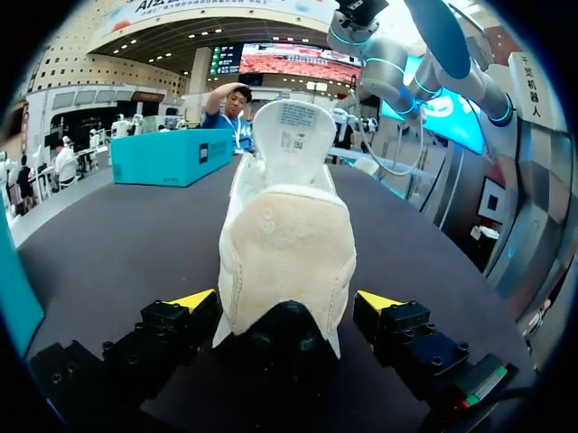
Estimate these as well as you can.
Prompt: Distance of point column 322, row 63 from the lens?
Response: ~4732 millimeters.

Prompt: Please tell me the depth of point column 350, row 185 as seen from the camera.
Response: ~610 millimeters.

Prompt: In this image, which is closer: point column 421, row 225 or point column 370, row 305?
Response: Point column 370, row 305.

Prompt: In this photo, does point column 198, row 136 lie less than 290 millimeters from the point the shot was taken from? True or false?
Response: False.

